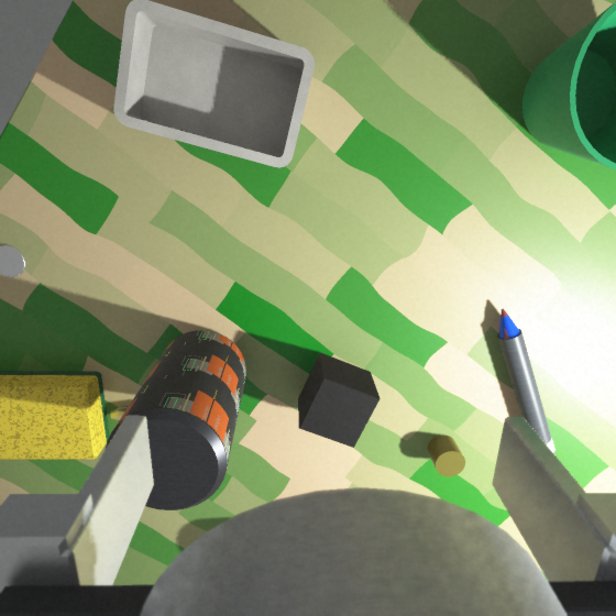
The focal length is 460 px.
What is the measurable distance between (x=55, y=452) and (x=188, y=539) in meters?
0.146

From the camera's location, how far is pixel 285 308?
350mm

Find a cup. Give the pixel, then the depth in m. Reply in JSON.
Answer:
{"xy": [592, 95], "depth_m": 0.305}

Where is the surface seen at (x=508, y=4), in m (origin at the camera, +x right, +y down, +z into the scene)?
(0.127, -0.192, 0.291)

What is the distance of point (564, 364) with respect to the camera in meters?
0.373

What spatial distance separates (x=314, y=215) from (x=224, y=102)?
0.308ft

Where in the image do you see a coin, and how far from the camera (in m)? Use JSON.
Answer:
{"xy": [11, 261], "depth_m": 0.330}

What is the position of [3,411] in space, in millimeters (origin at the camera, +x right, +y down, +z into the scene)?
(-224, 77, 339)

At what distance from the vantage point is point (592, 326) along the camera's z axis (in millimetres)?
363

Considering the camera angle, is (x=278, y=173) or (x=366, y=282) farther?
(x=366, y=282)

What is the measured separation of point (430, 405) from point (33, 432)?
1.018ft

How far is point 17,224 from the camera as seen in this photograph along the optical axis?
0.324m

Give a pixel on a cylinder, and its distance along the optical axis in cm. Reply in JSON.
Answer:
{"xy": [446, 455], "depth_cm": 37.0}

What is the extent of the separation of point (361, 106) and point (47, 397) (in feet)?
0.996

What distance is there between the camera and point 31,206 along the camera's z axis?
32.0 cm

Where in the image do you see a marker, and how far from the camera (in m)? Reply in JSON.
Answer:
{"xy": [523, 377], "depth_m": 0.356}

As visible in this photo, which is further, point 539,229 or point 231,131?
point 539,229

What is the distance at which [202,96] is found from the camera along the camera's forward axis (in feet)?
0.981

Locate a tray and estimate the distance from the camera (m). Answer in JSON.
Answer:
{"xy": [211, 84], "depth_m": 0.297}

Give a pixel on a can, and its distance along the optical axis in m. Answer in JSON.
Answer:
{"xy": [190, 417], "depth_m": 0.242}

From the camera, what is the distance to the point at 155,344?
0.356m

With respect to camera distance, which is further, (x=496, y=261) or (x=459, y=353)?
(x=459, y=353)

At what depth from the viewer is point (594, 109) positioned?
1.011 ft
